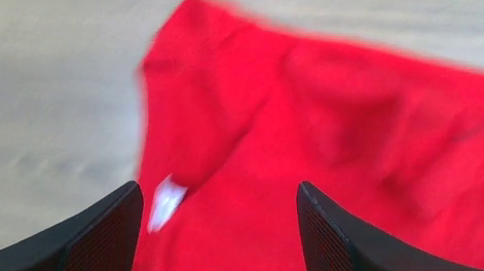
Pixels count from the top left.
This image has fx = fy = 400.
Question: Suppose you trimmed away the left half of the picture. Would most of the white label at (x=168, y=195) remain?
Answer: no

Question: If x were measured rightward from the left edge, which of the red cloth at (x=442, y=154) and the image centre would have the higher x, the object or the centre?
Answer: the object

